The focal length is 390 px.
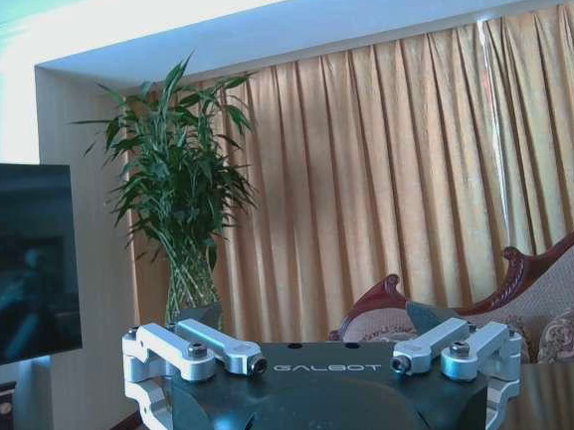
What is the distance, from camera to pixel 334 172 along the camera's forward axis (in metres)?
2.582

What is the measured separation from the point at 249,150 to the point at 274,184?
30.1cm

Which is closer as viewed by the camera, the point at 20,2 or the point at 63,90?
the point at 20,2

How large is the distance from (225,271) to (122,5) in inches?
66.35

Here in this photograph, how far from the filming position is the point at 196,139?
2208mm

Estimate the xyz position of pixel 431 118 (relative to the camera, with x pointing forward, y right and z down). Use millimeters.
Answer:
(2445, 906, -607)

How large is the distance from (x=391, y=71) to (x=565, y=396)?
7.562 feet

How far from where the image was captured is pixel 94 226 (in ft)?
8.292

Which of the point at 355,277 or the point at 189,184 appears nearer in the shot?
the point at 189,184

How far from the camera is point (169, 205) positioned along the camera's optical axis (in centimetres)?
195.3

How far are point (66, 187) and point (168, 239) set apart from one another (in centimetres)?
59.8

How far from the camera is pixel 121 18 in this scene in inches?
82.34

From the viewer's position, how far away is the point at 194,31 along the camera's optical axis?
2.061m

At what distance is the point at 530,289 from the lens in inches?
69.33

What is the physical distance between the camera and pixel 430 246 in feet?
7.837

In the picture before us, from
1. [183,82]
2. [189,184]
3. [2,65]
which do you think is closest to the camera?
[189,184]

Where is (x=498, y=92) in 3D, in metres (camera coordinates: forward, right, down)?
(2.355, 1.291, -0.746)

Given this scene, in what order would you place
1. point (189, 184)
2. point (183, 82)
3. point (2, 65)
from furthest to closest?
point (183, 82), point (2, 65), point (189, 184)

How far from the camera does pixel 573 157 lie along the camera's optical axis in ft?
7.413

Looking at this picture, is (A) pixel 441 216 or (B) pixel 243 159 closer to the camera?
(A) pixel 441 216

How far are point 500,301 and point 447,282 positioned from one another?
0.569m

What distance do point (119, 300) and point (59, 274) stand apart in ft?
2.507

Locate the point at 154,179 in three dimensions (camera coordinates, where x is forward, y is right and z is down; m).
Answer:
(1.966, -0.659, -0.178)
